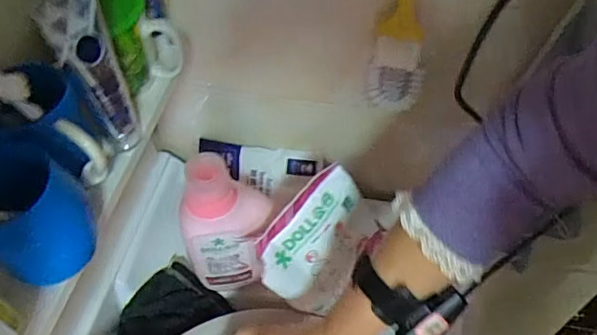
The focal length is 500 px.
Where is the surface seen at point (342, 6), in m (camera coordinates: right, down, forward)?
(0.050, -0.184, 0.579)

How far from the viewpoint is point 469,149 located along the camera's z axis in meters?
0.369

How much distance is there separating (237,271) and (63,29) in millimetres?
383

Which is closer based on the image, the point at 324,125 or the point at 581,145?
the point at 581,145

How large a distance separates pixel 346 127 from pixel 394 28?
20.5cm

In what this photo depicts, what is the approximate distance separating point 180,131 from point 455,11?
1.378 ft

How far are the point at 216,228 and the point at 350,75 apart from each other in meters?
0.242

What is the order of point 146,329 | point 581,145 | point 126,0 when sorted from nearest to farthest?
point 581,145
point 126,0
point 146,329

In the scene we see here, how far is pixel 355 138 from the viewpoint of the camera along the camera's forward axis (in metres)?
0.703

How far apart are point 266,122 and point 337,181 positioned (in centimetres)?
17.5

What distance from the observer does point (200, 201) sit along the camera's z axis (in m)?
0.528

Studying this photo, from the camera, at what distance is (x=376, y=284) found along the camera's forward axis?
0.418 meters

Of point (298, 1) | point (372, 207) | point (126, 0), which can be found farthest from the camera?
point (372, 207)

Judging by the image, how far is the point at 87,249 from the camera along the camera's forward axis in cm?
39.5

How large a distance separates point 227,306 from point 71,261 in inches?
13.95

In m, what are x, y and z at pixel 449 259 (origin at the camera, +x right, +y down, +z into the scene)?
(0.115, 0.071, 0.386)

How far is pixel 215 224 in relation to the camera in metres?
0.553

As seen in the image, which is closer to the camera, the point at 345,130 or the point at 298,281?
the point at 298,281

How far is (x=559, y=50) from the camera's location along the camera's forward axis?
494 millimetres

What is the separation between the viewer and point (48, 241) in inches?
14.32

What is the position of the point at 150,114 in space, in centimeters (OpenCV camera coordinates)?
(-15.4, -5.5, 52.5)

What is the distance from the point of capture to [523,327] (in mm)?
1122

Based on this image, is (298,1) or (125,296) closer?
(298,1)
